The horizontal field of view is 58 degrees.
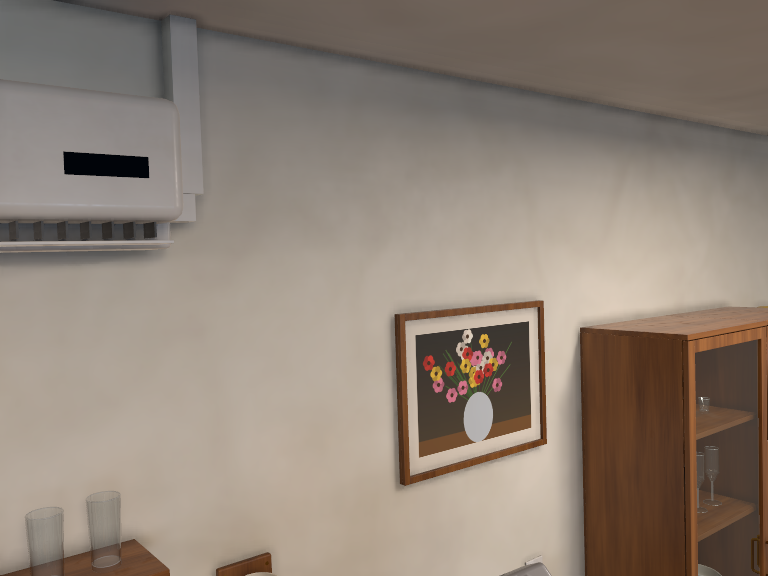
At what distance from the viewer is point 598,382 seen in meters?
2.418

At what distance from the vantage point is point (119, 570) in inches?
53.09

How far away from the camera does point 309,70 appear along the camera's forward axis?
5.787 feet

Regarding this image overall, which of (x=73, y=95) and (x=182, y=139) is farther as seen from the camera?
(x=182, y=139)

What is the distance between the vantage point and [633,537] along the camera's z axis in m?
2.342

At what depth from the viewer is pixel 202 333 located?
1.595 m

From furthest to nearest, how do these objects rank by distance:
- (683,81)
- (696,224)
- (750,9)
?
(696,224)
(683,81)
(750,9)

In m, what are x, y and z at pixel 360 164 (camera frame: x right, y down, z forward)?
(-0.063, -0.330, 1.867)

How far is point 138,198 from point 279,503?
84.2 centimetres

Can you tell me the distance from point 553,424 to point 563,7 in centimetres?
139.5

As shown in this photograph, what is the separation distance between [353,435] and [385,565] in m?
0.393

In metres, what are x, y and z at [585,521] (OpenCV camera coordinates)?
(0.719, 0.833, 2.491)

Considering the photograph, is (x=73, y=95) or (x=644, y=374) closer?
(x=73, y=95)

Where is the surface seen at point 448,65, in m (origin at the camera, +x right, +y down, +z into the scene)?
(0.181, -0.624, 1.957)

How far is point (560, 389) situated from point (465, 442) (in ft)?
1.594

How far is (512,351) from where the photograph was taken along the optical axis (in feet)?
7.330

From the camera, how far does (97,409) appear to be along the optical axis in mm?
1454

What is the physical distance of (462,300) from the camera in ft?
6.922

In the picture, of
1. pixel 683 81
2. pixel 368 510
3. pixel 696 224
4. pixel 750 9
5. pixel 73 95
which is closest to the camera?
pixel 73 95

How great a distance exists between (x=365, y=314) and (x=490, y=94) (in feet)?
2.715

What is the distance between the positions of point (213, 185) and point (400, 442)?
34.27 inches

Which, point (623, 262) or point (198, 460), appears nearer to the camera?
point (198, 460)

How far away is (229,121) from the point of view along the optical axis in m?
1.630
